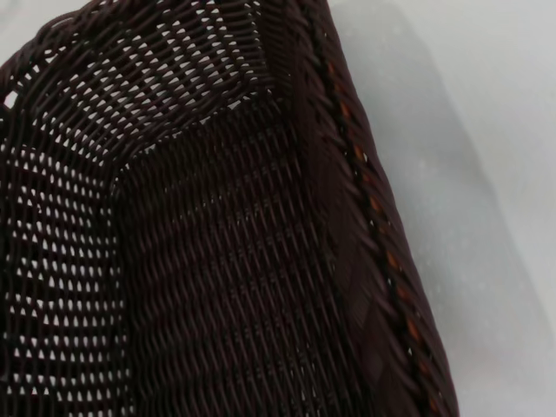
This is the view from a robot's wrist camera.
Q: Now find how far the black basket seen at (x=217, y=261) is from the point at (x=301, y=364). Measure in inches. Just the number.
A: 3.4
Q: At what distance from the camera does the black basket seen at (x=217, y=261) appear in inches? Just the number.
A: 13.2
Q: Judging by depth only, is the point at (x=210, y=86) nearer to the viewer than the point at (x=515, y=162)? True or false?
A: False
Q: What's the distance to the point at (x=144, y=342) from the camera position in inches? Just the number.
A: 13.3
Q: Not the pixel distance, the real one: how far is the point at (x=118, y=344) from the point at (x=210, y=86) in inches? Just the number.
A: 7.1
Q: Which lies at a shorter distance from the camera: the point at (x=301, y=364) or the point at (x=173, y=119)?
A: point at (x=301, y=364)
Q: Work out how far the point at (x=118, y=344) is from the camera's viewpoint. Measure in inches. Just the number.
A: 13.4
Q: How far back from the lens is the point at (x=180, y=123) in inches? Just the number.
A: 14.9
